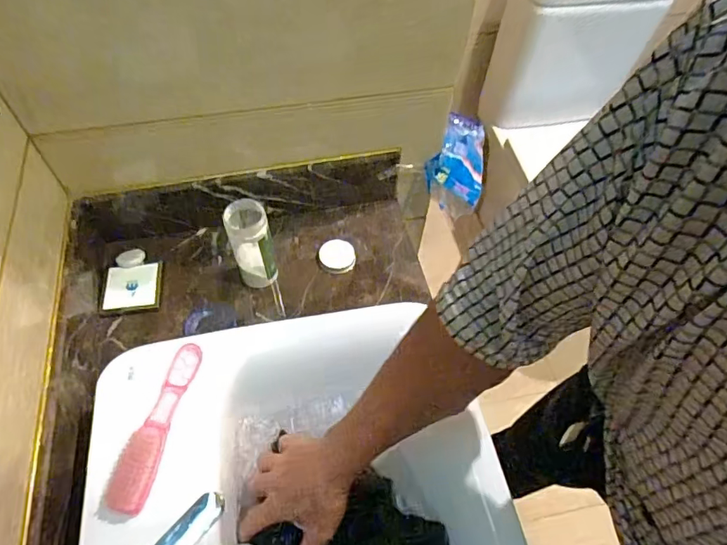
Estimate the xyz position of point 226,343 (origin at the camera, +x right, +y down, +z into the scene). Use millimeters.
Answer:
(-175, 90, 630)

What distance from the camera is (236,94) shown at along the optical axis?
0.676 metres

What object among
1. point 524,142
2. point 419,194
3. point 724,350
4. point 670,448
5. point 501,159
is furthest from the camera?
point 501,159

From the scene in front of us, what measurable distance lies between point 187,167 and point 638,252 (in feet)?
2.126

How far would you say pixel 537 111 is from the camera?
4.983 ft

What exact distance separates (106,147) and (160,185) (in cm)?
9.6

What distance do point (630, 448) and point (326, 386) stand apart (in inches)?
14.47

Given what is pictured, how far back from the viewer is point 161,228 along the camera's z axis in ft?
2.642

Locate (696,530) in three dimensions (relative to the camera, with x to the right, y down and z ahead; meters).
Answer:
(0.217, 0.168, 0.334)

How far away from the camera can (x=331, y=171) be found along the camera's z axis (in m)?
0.825

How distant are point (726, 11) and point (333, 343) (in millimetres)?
522

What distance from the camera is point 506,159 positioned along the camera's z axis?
1549 mm

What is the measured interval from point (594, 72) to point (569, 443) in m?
1.199

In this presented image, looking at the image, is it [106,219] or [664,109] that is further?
[106,219]

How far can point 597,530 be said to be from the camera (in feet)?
4.019

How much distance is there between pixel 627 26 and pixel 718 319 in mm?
1390

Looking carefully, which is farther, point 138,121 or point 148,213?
point 148,213

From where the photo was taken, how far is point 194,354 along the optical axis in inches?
24.13

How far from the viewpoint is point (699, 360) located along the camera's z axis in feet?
0.899

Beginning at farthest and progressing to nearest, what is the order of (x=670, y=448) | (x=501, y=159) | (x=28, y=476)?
1. (x=501, y=159)
2. (x=28, y=476)
3. (x=670, y=448)

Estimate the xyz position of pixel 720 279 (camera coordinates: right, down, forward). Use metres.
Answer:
(0.168, 0.003, 0.241)

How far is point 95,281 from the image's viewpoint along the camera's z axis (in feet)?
2.462

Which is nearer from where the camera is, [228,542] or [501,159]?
[228,542]
